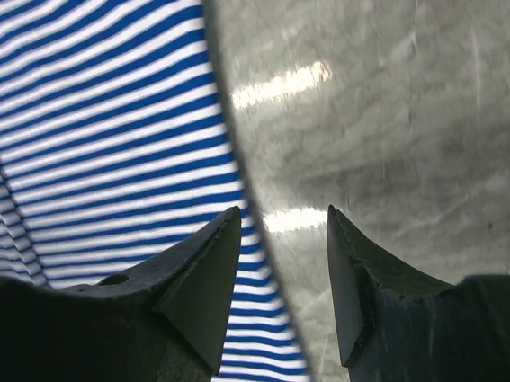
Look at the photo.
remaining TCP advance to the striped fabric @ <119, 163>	5.2 cm
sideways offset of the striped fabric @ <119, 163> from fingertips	left: 9.7 cm
